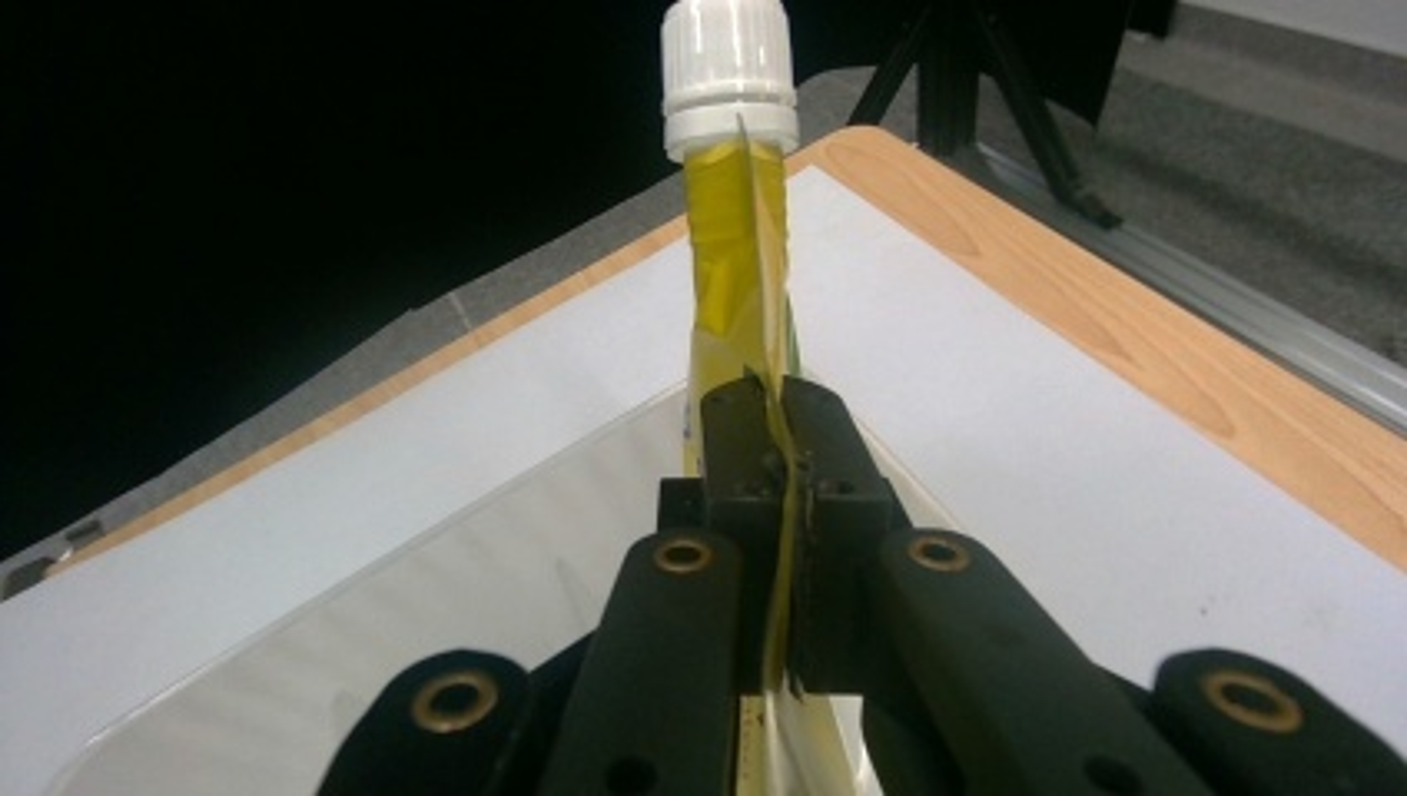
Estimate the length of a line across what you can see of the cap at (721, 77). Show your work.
Actual span ≈ 1.7 cm
Endpoints: (665, 82), (791, 71)
Span in pixels = √((791 - 665)² + (82 - 71)²) = 126 px
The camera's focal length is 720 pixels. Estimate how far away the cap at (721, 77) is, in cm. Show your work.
Distance from the camera = focal length · actual span / span in pixels = 720 · 1.7 / 126 = 9.7 cm
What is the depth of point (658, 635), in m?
0.060
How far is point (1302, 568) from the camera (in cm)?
23.3
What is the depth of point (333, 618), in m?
0.204
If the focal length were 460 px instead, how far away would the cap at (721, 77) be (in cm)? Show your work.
Distance from the camera = focal length · actual span / span in pixels = 460 · 1.7 / 126 = 6.2 cm
